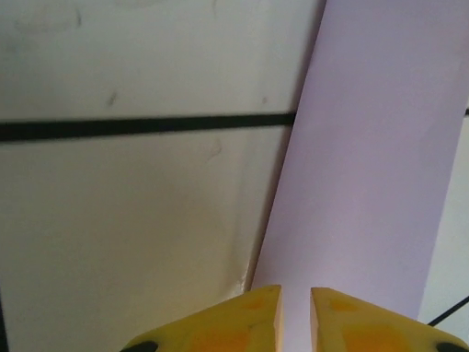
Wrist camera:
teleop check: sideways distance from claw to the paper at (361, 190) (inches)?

right by 0.9

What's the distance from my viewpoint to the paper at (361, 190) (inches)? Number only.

5.1

